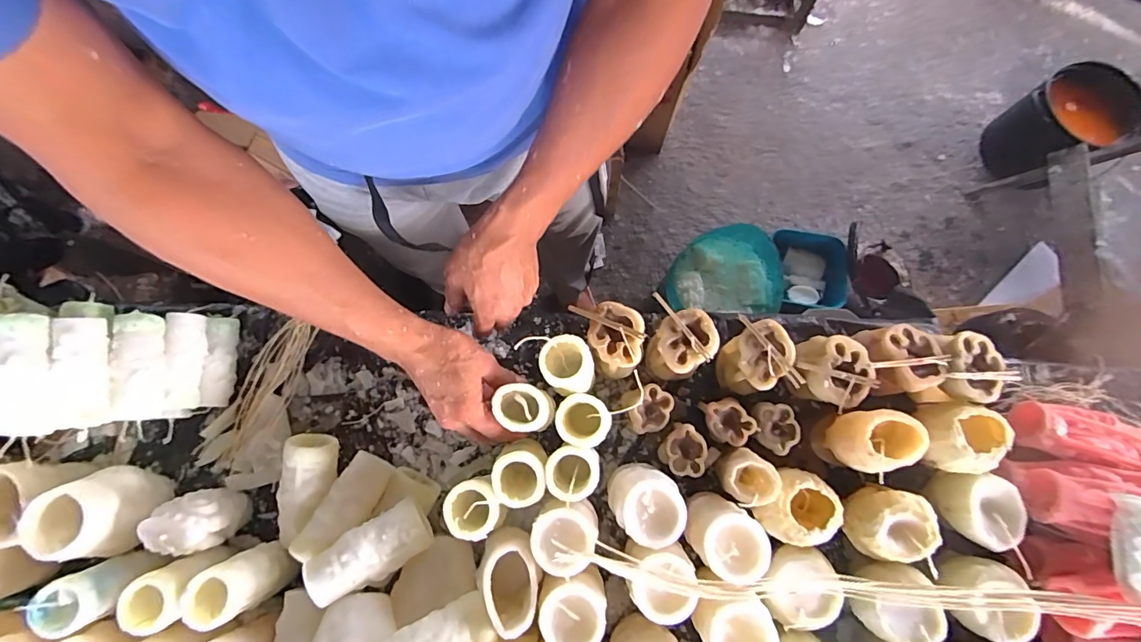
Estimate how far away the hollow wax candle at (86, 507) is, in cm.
49.7
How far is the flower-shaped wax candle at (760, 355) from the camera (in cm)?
53.9
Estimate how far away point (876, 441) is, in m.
0.467
